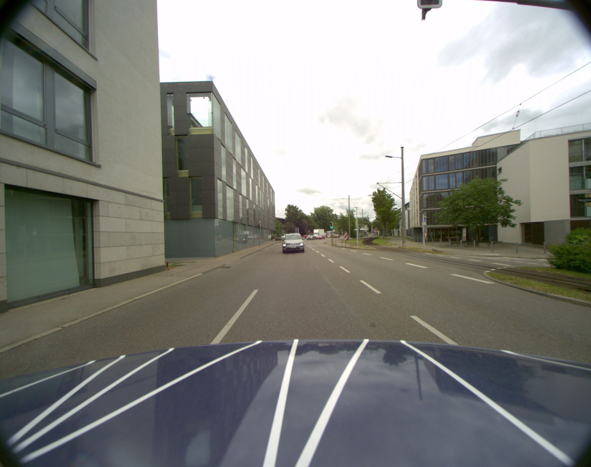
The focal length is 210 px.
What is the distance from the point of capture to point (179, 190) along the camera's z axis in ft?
51.5

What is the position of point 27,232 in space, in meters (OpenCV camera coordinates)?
(-6.74, -0.07, 5.19)

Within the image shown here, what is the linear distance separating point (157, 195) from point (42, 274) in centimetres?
485

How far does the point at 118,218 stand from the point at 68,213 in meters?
1.23

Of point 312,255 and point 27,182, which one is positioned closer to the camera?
point 27,182

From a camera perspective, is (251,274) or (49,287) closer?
(49,287)

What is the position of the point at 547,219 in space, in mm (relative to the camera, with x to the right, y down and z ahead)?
(25644, -1687, 21257)

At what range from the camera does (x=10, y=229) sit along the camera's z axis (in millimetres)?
4902

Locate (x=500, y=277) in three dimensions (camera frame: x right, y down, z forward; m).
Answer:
(7.21, 1.48, 7.34)

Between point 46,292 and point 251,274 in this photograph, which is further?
point 251,274

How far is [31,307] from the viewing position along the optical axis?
5.01 m

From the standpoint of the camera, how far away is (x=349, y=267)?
399 inches

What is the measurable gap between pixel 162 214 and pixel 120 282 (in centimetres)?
354

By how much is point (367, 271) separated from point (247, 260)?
9.01 m

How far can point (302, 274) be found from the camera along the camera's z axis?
8.59m

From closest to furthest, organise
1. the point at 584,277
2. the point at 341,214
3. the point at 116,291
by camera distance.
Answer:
1. the point at 116,291
2. the point at 584,277
3. the point at 341,214

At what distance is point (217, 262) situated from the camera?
1351cm

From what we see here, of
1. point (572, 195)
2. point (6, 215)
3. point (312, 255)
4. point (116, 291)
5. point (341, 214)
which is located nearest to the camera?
point (6, 215)

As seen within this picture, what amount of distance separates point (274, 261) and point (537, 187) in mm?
28412

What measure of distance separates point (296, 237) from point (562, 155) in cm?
2779

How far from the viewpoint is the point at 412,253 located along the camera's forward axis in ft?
54.9

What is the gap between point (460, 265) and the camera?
10304 millimetres

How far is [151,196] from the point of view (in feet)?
29.3
